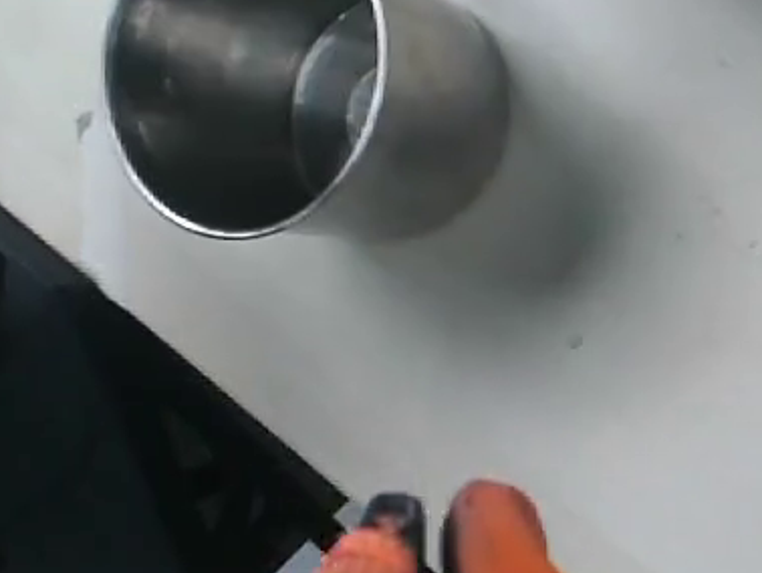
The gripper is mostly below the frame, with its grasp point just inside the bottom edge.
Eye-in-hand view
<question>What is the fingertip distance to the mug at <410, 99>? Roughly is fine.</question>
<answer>~6 inches</answer>
